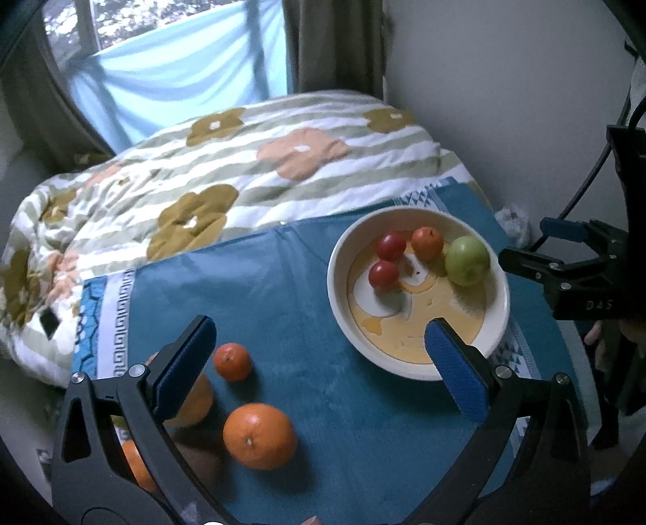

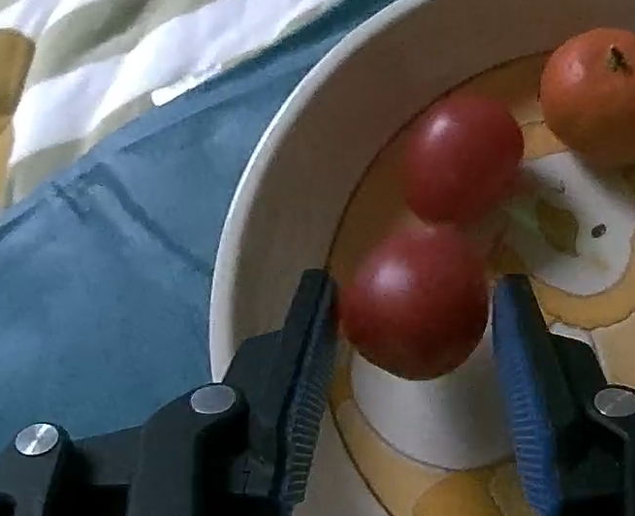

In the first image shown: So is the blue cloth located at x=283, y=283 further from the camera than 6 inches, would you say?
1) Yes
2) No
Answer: 1
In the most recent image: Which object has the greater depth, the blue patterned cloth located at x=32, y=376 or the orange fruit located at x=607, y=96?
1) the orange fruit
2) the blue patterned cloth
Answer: 2
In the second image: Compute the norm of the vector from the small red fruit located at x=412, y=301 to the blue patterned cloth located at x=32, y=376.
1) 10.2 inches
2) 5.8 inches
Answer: 2
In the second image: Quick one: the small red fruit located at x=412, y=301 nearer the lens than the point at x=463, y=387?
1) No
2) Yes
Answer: 2
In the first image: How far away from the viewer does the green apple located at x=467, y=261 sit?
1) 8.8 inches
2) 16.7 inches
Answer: 1
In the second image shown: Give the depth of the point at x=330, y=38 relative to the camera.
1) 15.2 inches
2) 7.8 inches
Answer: 2
